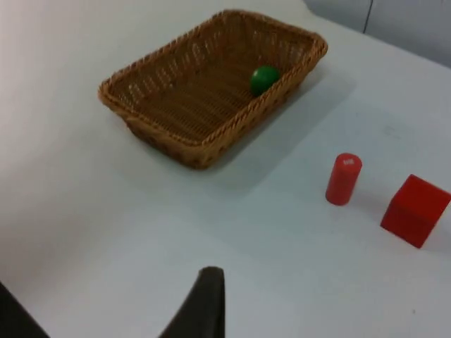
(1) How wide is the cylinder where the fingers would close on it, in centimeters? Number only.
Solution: 2.7
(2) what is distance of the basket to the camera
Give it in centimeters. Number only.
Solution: 62.9
